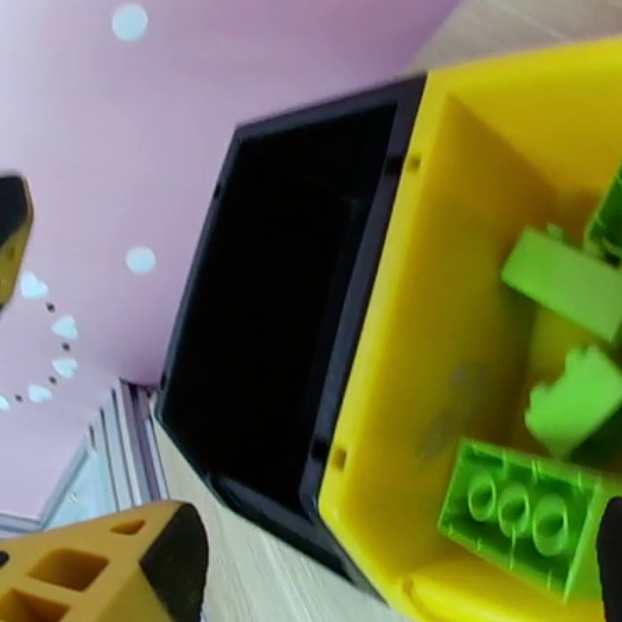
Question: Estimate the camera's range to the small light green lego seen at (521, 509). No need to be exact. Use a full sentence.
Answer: The depth of the small light green lego seen at (521, 509) is 154 millimeters.

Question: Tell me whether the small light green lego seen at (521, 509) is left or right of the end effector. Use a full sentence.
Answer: From the hand's current position, the small light green lego seen at (521, 509) is to the right.

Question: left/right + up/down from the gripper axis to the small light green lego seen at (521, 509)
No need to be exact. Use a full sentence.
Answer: The in-plane displacement from the gripper axis to the small light green lego seen at (521, 509) amounts to 35 millimeters to the right and 54 millimeters down.

